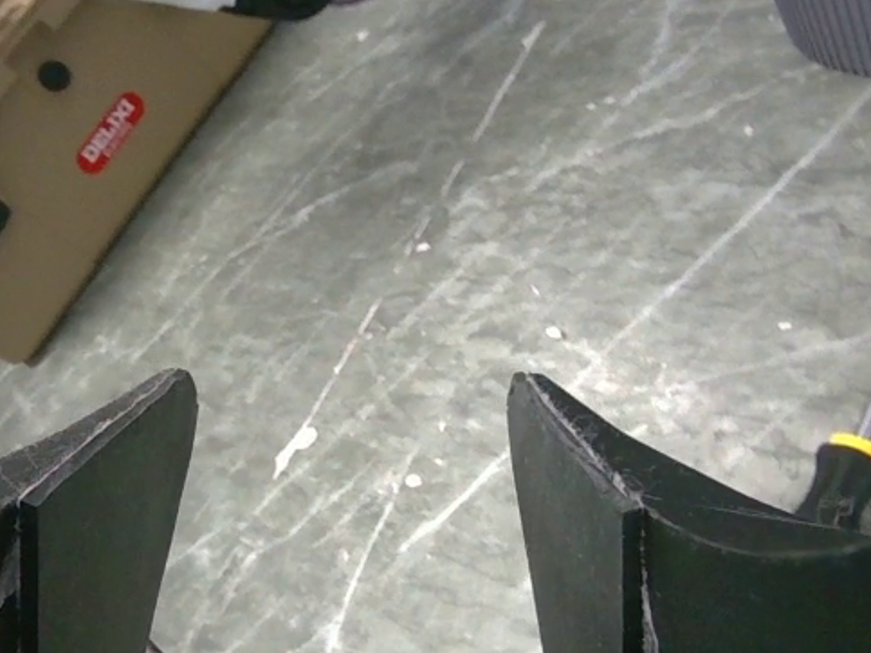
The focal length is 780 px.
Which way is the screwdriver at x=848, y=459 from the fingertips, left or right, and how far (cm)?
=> 15.5 to the right
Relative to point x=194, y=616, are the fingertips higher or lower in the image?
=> higher
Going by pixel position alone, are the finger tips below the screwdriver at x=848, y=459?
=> no
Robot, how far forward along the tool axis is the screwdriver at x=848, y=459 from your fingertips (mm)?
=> 37
